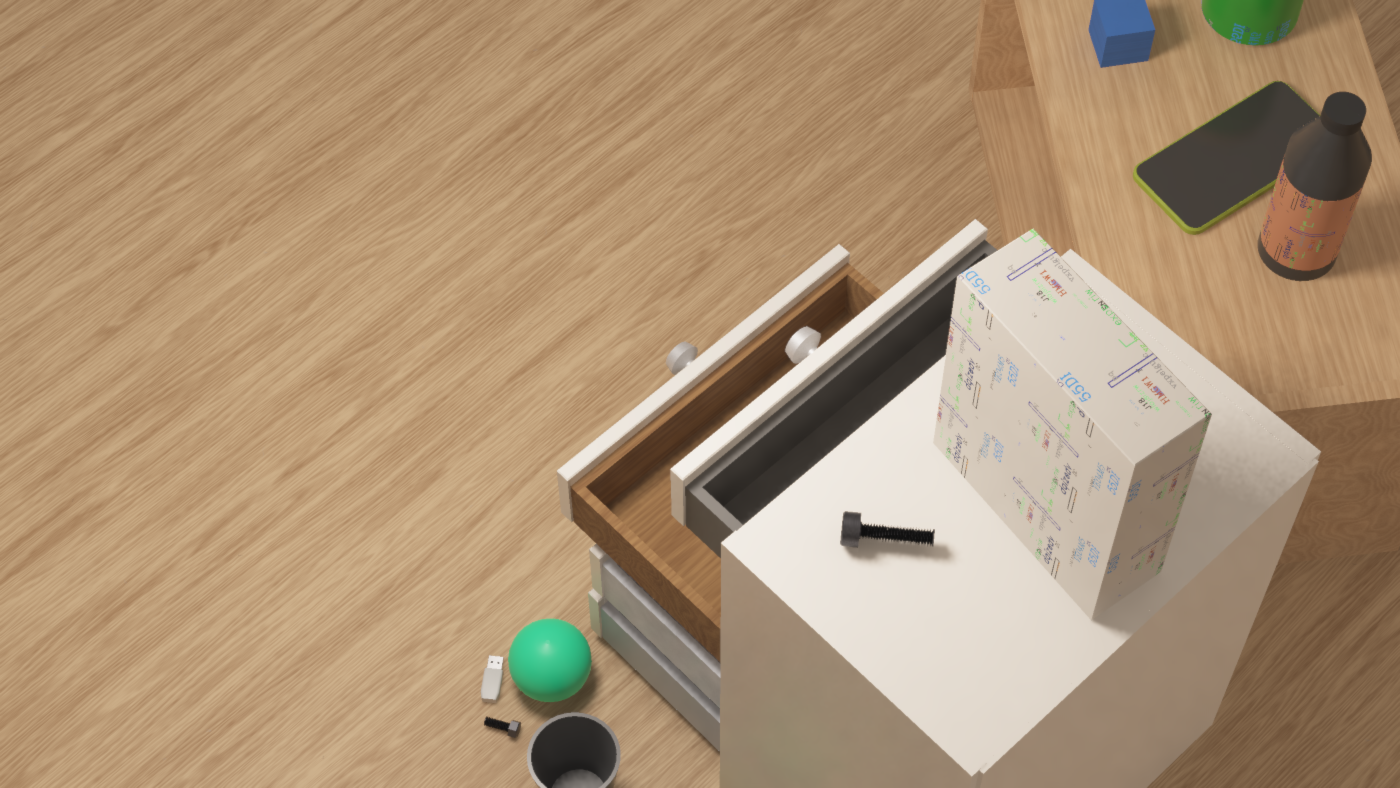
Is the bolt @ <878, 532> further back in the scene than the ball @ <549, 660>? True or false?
False

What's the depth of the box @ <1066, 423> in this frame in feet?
Around 5.0 feet

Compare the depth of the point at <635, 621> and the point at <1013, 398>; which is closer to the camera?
The point at <1013, 398>

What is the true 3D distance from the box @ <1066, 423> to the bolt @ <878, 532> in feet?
Around 0.6 feet

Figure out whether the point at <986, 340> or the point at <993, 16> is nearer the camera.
The point at <986, 340>

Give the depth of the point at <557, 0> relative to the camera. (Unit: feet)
Around 8.1 feet

